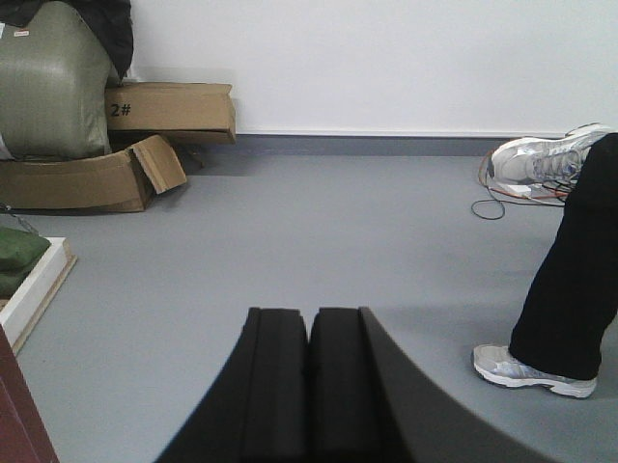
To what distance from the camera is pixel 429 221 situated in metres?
1.89

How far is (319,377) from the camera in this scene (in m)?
0.10

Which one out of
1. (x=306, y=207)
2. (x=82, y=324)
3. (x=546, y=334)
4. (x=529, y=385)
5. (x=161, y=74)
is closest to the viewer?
(x=546, y=334)

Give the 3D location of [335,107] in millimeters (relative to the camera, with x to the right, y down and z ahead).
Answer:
(132, -522, 2272)

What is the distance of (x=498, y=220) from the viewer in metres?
1.90

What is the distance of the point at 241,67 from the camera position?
216.4 centimetres

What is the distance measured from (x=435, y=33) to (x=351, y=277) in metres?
1.18

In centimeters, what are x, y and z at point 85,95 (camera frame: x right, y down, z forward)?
(-79.8, -44.2, 173.4)

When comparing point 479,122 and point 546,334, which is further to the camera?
point 479,122

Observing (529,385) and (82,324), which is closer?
(529,385)

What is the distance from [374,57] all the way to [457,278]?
1.08m

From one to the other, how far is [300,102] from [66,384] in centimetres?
153.8

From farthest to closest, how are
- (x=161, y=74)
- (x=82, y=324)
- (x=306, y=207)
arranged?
(x=161, y=74)
(x=306, y=207)
(x=82, y=324)

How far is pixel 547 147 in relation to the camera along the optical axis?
104.1 centimetres

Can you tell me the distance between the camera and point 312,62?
2149 millimetres

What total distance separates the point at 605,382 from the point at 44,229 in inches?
73.68

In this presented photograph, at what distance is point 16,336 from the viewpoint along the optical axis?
129.9 cm

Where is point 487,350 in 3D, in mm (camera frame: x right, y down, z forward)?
(463, 345, 1245)

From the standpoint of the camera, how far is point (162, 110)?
1.97m

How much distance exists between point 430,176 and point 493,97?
472 millimetres

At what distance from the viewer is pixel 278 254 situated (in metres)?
1.68

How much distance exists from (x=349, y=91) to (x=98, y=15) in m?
1.07

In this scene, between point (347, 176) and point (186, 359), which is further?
point (347, 176)
